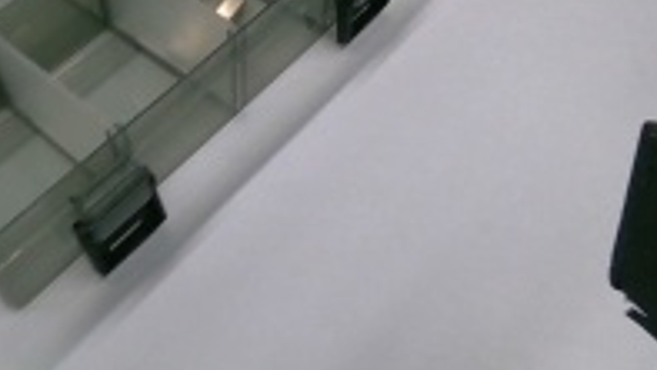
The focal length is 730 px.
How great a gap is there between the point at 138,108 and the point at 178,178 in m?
0.031

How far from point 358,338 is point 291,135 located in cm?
7.1

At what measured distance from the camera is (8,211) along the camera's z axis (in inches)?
8.45

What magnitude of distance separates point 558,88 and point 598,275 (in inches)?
2.73

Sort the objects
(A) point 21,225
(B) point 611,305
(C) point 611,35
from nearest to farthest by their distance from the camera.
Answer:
1. (A) point 21,225
2. (B) point 611,305
3. (C) point 611,35

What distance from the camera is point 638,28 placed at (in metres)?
0.277

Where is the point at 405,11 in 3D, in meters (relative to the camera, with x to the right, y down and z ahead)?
(0.028, -0.065, 0.275)

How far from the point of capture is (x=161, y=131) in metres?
0.203

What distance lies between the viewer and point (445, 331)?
209 mm

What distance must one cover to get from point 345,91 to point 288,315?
0.275 feet

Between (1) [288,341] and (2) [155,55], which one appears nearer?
(1) [288,341]

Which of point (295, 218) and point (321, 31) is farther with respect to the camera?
point (321, 31)

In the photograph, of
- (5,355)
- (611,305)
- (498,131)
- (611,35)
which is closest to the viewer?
(5,355)

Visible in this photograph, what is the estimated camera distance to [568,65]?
26.6cm

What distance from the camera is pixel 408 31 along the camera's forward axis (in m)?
0.269

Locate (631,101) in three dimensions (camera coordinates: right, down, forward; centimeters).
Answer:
(9.9, -2.8, 25.8)

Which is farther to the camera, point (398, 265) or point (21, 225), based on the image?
point (398, 265)

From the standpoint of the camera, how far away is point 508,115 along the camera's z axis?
252mm

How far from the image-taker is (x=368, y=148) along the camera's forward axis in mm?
240

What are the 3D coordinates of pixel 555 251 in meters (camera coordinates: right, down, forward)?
(0.064, 0.019, 0.225)

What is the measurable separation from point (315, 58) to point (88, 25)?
8.2 cm

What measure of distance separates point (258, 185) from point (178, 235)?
0.030 metres

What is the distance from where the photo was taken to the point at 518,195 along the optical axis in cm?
23.5
